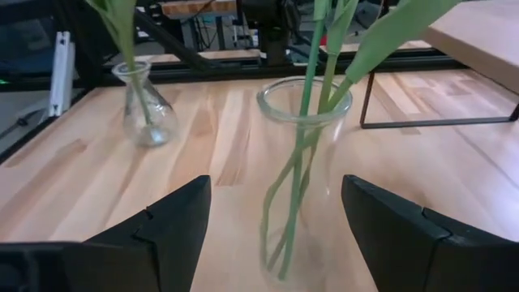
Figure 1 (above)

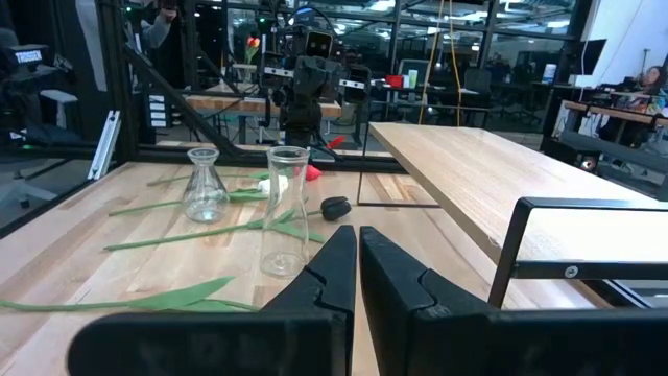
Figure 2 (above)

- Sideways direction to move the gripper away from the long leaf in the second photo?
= right
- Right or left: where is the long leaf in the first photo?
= right
